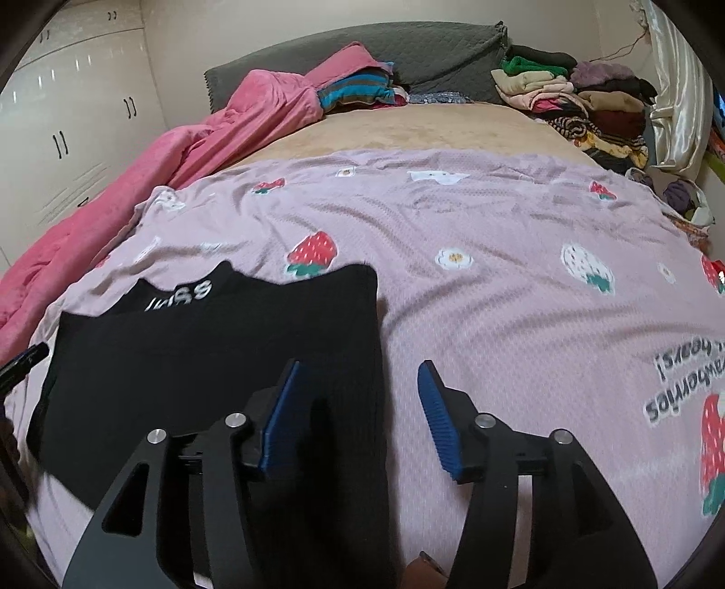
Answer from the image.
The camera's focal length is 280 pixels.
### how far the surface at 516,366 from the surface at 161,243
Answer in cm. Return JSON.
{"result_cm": 46}

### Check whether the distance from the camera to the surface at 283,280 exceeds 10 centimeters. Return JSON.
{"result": true}

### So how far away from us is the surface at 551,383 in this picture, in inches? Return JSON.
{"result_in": 6}

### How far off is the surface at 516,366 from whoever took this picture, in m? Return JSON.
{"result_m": 0.16}

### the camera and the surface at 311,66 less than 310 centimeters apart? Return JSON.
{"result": true}

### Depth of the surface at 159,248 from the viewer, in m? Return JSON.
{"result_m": 0.31}

